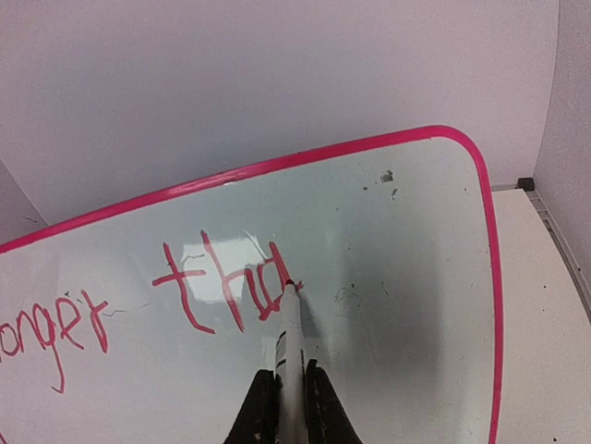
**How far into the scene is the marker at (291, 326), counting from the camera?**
115 millimetres or so.

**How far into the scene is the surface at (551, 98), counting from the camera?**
340 millimetres or so.

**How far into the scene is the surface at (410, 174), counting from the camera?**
135 millimetres or so.

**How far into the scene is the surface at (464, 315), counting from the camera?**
139 millimetres or so.

